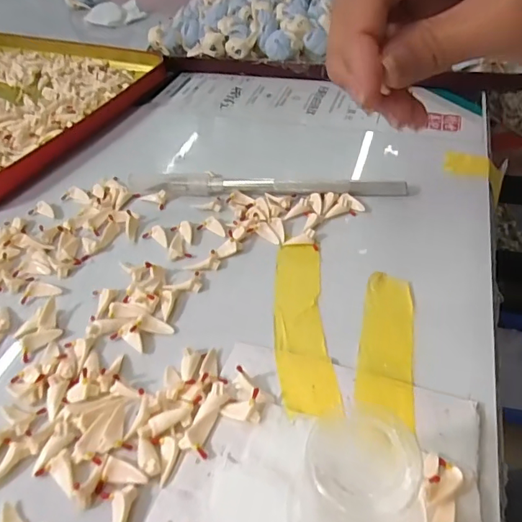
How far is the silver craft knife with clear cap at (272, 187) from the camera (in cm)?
26.1
